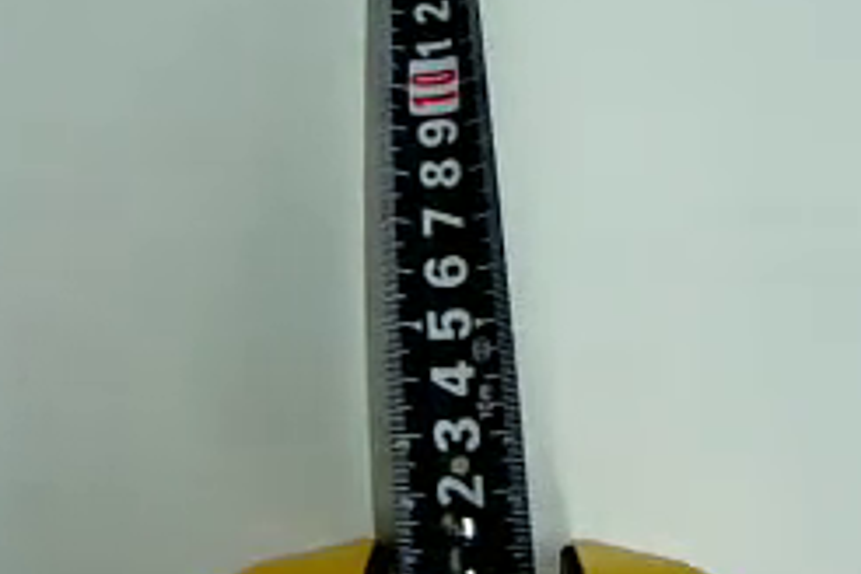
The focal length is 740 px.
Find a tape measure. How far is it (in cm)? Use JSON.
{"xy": [460, 526], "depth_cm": 11.5}
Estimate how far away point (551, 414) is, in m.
0.14
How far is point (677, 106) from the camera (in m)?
0.17
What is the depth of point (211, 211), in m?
0.15
